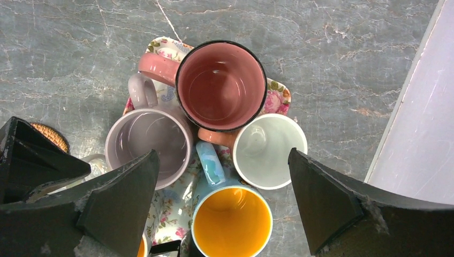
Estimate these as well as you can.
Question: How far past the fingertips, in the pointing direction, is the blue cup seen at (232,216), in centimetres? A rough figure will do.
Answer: 3 cm.

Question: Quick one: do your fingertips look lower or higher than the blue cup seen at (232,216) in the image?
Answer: Higher.

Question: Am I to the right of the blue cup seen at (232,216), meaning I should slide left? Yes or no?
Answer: No.

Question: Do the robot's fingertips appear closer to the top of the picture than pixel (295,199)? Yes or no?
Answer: Yes.

